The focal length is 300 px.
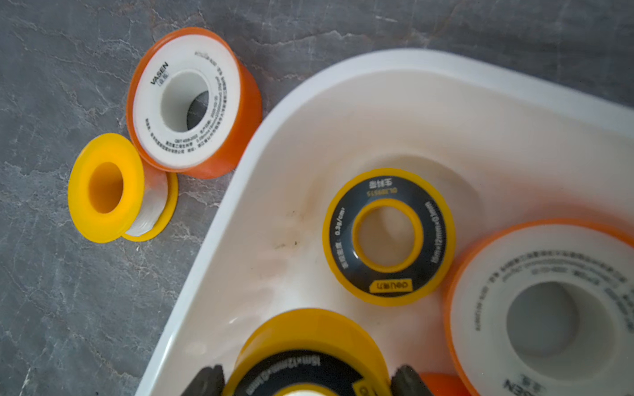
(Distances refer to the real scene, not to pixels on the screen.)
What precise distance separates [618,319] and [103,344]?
25.6 centimetres

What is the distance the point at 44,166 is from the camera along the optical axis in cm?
21.1

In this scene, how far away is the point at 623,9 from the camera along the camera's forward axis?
0.133 m

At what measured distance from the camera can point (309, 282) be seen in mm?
150

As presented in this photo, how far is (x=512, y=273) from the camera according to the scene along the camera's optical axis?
109 millimetres

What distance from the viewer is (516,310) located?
0.127 metres

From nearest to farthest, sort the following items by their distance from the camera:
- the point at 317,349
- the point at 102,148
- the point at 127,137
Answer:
the point at 317,349, the point at 102,148, the point at 127,137

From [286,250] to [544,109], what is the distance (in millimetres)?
108

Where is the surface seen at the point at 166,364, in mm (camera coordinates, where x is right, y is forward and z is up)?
(-51, 98, -53)

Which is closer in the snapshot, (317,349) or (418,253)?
(317,349)

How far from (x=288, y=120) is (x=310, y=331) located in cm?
6.0

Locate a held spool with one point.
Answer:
[306, 339]

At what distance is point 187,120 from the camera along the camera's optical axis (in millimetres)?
182

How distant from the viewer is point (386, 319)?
0.458 feet

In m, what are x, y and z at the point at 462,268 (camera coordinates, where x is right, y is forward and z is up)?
(0.055, 0.114, -0.025)

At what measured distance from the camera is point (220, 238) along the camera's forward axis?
9.7 centimetres

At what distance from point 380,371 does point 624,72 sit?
5.93 inches

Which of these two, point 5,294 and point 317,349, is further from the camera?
point 5,294
